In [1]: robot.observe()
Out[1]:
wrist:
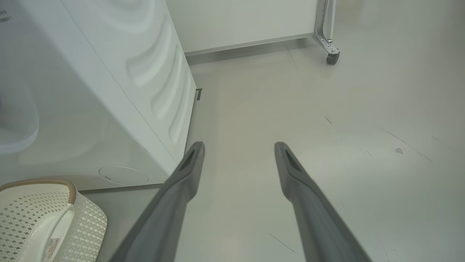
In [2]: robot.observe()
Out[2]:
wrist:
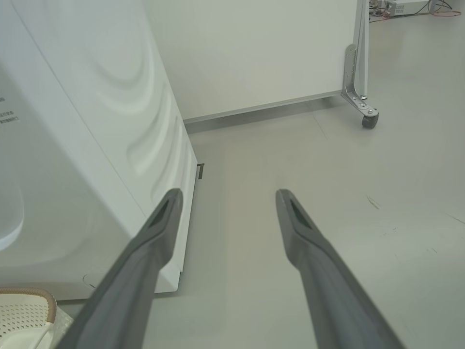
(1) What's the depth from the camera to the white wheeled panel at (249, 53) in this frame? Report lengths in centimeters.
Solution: 90.6
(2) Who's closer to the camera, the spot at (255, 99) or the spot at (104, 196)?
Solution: spot at (104, 196)
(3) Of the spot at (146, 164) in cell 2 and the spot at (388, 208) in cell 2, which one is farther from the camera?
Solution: spot at (388, 208) in cell 2
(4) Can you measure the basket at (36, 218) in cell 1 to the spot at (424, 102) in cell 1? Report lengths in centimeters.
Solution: 128.2
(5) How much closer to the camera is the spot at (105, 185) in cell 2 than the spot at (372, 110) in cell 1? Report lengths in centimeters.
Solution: 27.3
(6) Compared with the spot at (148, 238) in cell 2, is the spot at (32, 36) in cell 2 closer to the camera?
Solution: No
